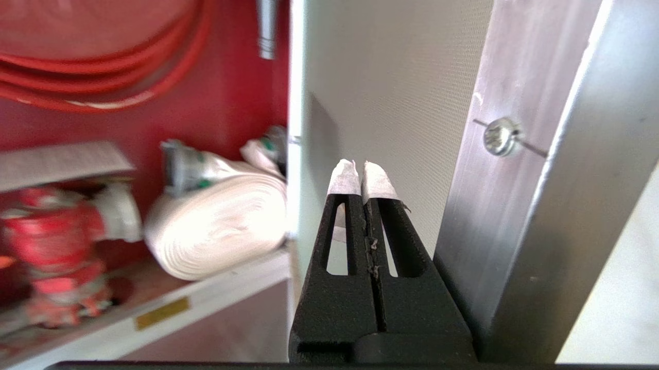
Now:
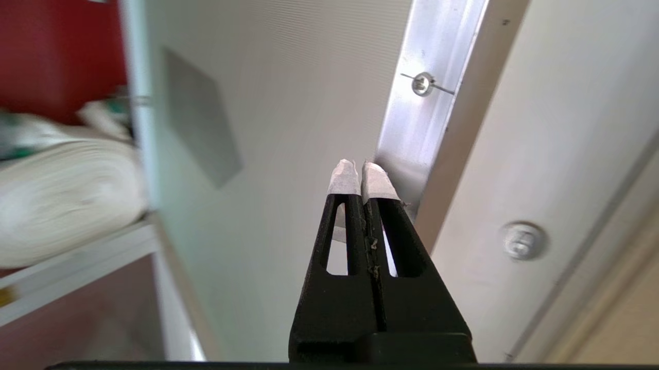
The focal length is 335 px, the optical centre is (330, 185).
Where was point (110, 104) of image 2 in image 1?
[265, 142]
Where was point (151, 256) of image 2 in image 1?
[287, 281]
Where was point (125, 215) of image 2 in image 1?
[270, 241]
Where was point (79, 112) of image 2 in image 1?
[242, 150]
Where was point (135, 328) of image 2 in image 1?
[266, 348]
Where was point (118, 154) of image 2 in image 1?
[272, 187]
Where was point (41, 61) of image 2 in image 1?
[221, 109]
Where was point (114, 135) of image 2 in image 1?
[268, 170]
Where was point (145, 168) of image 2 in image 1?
[289, 200]
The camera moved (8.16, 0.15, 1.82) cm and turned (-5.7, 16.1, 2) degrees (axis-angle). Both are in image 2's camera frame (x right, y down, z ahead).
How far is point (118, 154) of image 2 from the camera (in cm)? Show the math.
Match in image 1: (272, 187)
Lens distortion: small
With the camera's turn undone = (272, 187) rotated by (5.7, -16.1, -2) degrees = (166, 156)
Parallax in x = 166 − 118 = 48 px
Pixels from centre = 166 − 330 = -164 px
Depth = (focal length × move right − pixels from centre × move ahead) / parallax = (335 × 8.16 − (-164) × 1.82) / 48 = (2733.6 − (-298.48)) / 48 = 3032.08 / 48 = 63.2 cm
